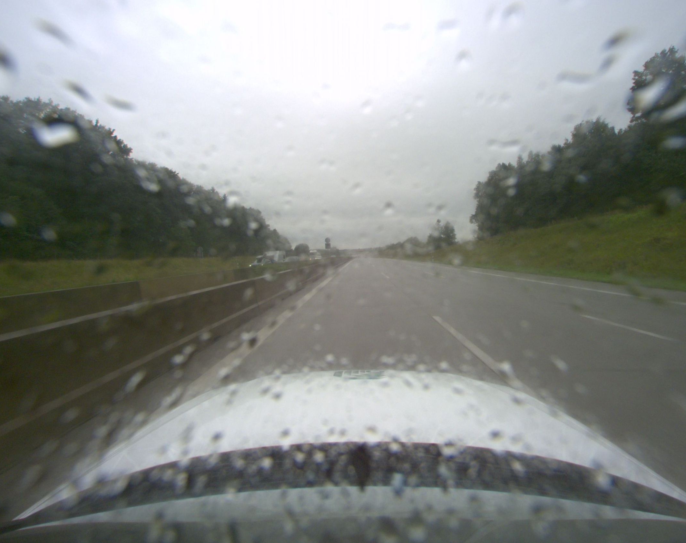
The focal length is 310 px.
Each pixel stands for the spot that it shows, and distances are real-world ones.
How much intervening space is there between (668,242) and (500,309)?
713 inches

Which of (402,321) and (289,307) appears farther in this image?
(289,307)

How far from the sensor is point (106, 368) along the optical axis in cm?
343

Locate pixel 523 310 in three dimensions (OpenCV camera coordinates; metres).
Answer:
(4.71, 0.98, 8.05)

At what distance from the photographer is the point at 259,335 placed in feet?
20.1

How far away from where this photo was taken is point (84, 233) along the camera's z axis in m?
46.0

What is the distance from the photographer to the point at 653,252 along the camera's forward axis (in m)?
18.0

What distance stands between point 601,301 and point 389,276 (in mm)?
12063

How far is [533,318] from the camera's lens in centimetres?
697

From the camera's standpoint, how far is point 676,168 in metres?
28.7

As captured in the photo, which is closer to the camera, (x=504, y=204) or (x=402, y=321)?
(x=402, y=321)

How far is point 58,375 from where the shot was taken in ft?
9.65

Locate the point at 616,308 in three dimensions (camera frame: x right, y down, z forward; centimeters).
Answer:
(723, 94, 804)

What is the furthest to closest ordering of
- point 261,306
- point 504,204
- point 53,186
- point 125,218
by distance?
point 504,204, point 125,218, point 53,186, point 261,306

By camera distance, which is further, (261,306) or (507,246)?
(507,246)

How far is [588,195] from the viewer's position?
4202cm

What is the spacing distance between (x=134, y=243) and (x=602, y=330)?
213ft

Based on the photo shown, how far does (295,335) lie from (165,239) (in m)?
74.2

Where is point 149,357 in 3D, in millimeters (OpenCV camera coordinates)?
(-2342, 1021, 3973)

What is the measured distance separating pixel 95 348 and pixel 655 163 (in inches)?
1869

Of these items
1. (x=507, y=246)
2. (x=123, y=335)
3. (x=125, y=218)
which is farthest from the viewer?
(x=125, y=218)

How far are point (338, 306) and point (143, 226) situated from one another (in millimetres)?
58809

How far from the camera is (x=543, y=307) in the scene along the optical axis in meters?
8.31
